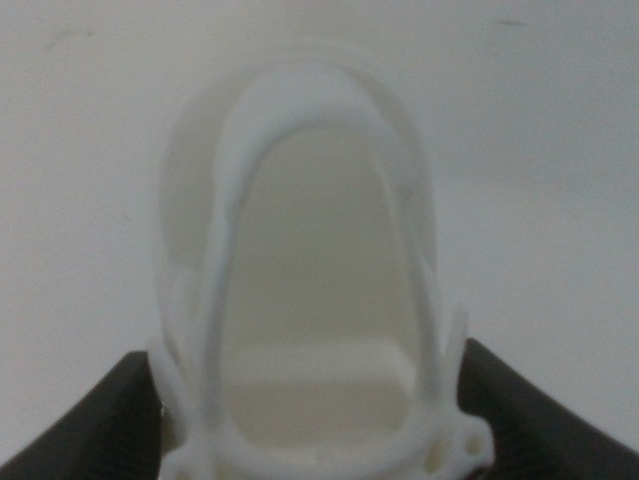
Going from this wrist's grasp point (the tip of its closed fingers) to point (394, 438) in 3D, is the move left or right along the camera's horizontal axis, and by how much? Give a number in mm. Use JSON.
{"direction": "right", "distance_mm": 26}

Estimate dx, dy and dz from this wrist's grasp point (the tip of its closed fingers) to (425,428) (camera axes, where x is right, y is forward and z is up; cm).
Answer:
(3.6, 7.4, -2.8)

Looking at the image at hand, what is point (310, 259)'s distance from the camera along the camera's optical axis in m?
0.21

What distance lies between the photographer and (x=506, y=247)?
24.1cm

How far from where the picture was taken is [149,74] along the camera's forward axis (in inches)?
8.50

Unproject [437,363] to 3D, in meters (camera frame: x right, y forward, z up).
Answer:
(0.043, 0.223, -0.045)

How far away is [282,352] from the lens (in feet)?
0.66

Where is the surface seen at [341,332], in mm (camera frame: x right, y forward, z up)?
(8, 209, -32)

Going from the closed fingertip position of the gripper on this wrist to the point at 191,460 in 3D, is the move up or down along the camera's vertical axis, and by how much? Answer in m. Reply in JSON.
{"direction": "down", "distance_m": 0.029}

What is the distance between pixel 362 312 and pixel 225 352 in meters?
0.05

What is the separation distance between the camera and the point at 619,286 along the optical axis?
0.24 m

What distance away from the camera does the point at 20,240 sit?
0.21 m

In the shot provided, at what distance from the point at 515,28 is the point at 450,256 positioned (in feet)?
0.29

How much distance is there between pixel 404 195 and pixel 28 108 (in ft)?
0.45

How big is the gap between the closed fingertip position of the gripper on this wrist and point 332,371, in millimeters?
82

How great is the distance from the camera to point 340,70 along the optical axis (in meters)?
0.23

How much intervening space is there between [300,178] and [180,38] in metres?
0.07

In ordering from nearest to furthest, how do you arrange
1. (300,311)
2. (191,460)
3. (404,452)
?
(191,460) → (404,452) → (300,311)

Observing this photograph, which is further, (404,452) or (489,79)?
(489,79)

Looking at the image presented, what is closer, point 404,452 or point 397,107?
point 404,452

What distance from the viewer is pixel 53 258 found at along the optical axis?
215 millimetres

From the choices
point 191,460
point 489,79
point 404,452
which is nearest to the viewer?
point 191,460

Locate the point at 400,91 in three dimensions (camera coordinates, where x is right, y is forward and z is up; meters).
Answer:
(0.030, 0.227, 0.055)

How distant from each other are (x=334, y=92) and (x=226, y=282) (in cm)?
8.0

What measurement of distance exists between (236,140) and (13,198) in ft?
0.26

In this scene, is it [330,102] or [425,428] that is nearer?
[425,428]

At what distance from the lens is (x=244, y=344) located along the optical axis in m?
0.20
